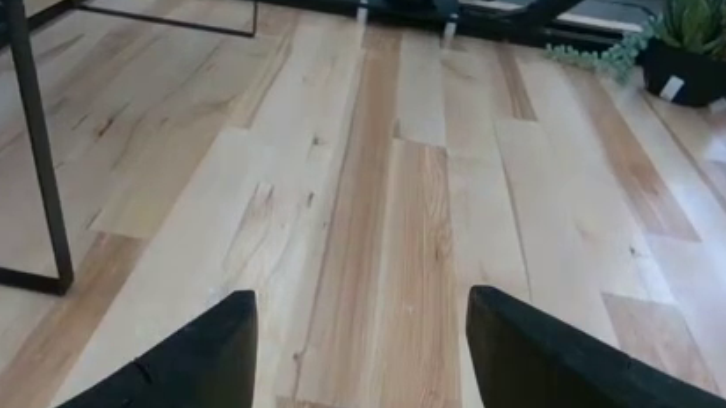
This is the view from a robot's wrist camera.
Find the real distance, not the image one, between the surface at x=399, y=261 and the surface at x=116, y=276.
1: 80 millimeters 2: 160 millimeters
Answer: 2
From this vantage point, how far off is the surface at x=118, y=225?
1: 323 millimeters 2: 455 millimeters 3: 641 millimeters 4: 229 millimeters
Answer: 1
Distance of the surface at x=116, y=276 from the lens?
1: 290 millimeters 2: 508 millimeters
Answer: 1
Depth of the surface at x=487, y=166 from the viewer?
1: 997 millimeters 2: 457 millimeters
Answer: 2
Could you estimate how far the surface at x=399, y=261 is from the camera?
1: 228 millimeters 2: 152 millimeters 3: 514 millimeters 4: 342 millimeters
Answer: 4
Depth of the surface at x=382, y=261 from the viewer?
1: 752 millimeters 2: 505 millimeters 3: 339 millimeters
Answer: 3
